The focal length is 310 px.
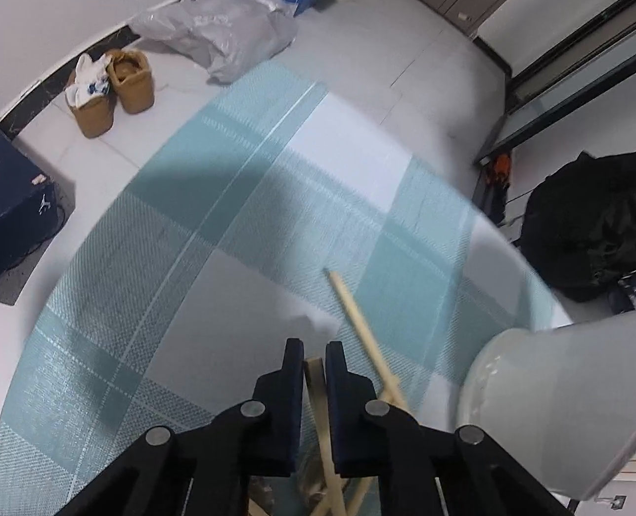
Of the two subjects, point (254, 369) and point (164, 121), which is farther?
point (164, 121)

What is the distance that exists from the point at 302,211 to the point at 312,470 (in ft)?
0.44

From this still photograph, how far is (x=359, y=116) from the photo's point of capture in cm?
20.0

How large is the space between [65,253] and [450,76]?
1.57 metres

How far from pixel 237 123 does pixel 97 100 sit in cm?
54.8

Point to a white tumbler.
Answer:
(559,408)

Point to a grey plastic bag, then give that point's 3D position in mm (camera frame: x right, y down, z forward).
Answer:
(223, 33), at (-217, -539, 555)

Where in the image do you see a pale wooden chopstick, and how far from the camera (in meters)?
[316, 383], 0.110 meters

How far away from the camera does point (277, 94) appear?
180 mm

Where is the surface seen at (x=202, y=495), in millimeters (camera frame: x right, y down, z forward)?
(-23, 48, 45)

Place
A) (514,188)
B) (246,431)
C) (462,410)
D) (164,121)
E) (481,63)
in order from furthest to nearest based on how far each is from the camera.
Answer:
(481,63)
(514,188)
(164,121)
(462,410)
(246,431)

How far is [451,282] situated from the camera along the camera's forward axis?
0.630 feet

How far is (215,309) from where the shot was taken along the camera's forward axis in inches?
5.26

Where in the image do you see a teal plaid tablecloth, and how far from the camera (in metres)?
(139, 310), 0.120 metres

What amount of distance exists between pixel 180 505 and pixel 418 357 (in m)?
0.15

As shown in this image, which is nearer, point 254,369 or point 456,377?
point 254,369

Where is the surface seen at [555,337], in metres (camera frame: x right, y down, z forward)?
(0.139, 0.043, 0.134)

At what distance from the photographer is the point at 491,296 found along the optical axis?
20.5cm

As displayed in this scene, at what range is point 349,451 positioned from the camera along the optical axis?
0.213 feet

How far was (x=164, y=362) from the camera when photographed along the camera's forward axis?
0.388ft

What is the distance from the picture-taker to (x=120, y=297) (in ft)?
0.39
